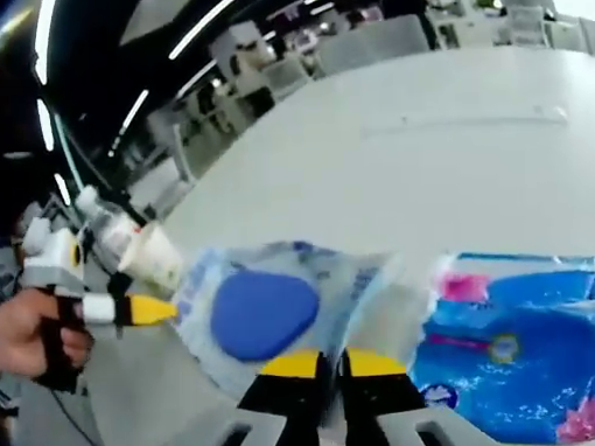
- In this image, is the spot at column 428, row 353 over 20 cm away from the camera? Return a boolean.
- False
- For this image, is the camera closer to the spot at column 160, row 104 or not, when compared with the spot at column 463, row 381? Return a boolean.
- False
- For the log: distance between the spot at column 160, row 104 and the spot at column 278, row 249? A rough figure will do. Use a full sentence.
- The real-world distance between the spot at column 160, row 104 and the spot at column 278, row 249 is approximately 488 cm.
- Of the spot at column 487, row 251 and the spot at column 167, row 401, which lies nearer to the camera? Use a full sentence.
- Of the spot at column 167, row 401 and the spot at column 487, row 251, the one nearer the lens is the spot at column 487, row 251.
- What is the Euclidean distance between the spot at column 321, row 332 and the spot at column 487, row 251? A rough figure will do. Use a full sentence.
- The direct distance between the spot at column 321, row 332 and the spot at column 487, row 251 works out to 12 cm.
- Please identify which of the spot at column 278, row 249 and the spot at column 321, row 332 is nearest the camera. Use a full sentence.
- Between the spot at column 278, row 249 and the spot at column 321, row 332, the one that comes first in depth is the spot at column 321, row 332.
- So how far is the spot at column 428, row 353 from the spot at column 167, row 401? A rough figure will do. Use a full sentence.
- A string stretched from the spot at column 428, row 353 to the spot at column 167, row 401 would measure 23 cm.
